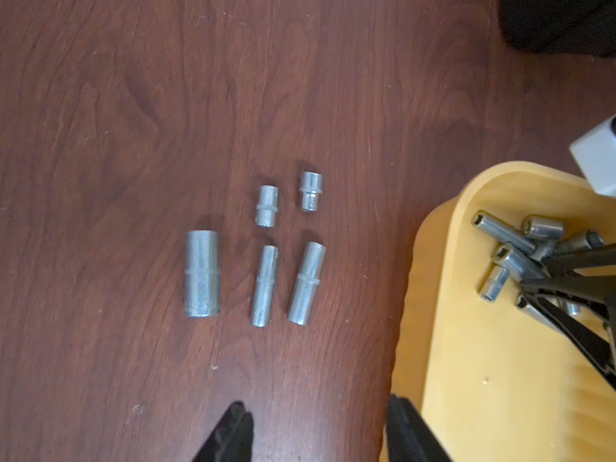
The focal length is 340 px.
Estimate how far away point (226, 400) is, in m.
0.203
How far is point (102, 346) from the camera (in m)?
0.193
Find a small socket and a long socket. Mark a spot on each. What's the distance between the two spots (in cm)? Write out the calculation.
Small socket: at (311, 179), depth ~ 21.8 cm
Long socket: at (308, 278), depth ~ 21.0 cm
Offset in the image plane ~ 5.8 cm
Depth offset = 21.8 - 21.0 = 0.8 cm
Total distance = sqrt(offset in the image plane**2 + depth offset**2) = sqrt(5.8**2 + 0.8**2) = 5.9 cm
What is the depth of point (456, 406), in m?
0.232
